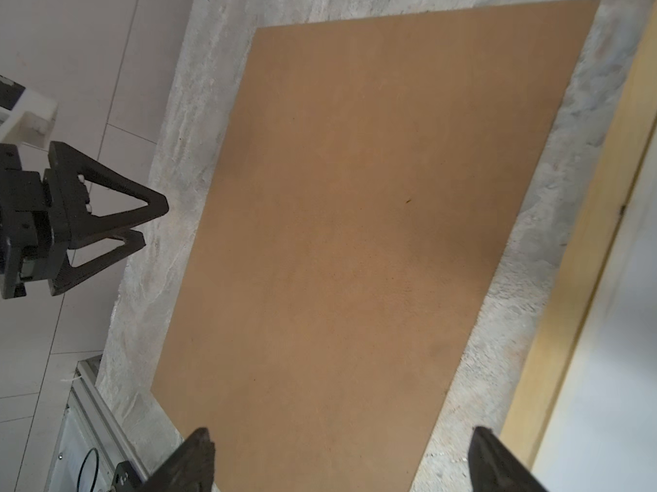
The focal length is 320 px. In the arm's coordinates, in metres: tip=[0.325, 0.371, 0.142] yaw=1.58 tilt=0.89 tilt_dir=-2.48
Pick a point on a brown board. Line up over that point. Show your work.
Brown board: pixel (394, 116)
Where the gripper would land: (460, 386)
Offset right in the picture ≈ -0.032 m
Offset up in the picture ≈ 0.172 m
Picture right, in the arm's axes = (cos(yaw), sin(yaw)) = (cos(1.58), sin(1.58)) = (-0.009, 1.000)
Picture up, in the arm's axes = (-sin(yaw), cos(yaw)) = (-1.000, -0.009)
Move = offset right × picture right + offset up × picture up = -0.032 × (-0.009, 1.000) + 0.172 × (-1.000, -0.009) = (-0.172, -0.034) m
Goal = tip + move = (0.325, 0.371) + (-0.172, -0.034) = (0.153, 0.337) m
Distance to move = √((-0.172)² + (-0.034)²) = 0.175 m
Already lined up (within 0.02 m)? 0.175 ≥ 0.02, so no
